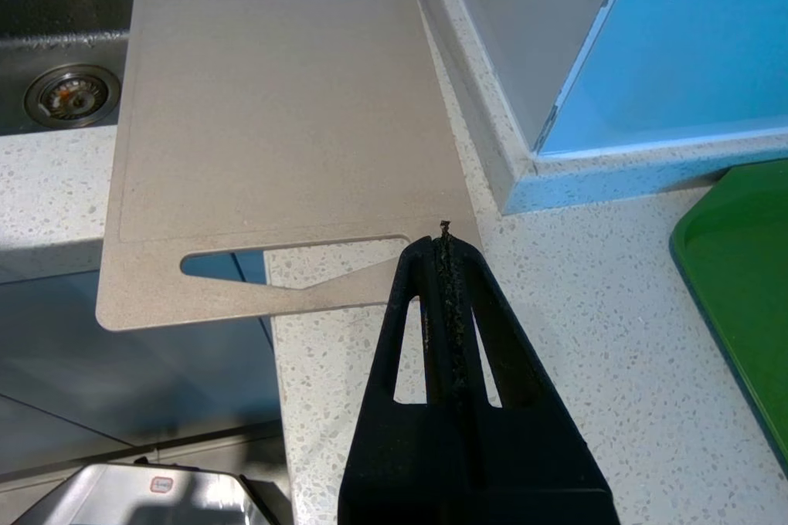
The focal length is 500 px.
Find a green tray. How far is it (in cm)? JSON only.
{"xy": [779, 236], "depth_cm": 34.9}
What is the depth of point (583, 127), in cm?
28.9
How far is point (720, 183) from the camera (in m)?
0.339
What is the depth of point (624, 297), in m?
0.315
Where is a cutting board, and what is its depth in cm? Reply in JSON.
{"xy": [285, 143], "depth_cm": 34.6}
